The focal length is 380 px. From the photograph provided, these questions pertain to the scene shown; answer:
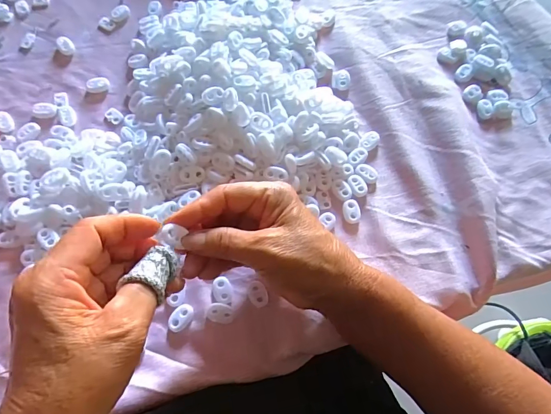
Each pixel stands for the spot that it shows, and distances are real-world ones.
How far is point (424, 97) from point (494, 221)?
0.14 meters

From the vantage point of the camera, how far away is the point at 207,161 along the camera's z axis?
34.7cm

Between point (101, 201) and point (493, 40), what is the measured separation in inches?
17.21

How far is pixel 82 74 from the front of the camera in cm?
40.1

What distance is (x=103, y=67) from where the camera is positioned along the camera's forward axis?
1.334 ft

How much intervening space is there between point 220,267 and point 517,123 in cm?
33.2

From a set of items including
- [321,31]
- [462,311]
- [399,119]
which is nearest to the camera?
[462,311]

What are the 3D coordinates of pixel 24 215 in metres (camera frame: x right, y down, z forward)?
(-0.214, 0.007, 0.331)

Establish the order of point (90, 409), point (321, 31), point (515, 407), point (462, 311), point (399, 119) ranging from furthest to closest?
point (321, 31) → point (399, 119) → point (462, 311) → point (515, 407) → point (90, 409)

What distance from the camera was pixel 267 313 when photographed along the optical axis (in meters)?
0.31

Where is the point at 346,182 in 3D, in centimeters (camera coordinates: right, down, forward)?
(6.6, -2.3, 35.3)

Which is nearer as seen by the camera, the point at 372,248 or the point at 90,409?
the point at 90,409

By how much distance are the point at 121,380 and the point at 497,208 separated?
0.33 meters

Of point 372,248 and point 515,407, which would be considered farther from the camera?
point 372,248

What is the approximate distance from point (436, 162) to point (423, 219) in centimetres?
6.0

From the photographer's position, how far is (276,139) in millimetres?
344

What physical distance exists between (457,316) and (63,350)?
29.5 centimetres

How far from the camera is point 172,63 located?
36.1 cm

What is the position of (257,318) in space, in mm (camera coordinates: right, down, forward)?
(-14, 91, 311)

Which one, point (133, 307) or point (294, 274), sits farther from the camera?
point (294, 274)

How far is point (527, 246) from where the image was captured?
33.8cm

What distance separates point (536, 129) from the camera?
1.243 ft

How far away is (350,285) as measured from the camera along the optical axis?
0.859 ft
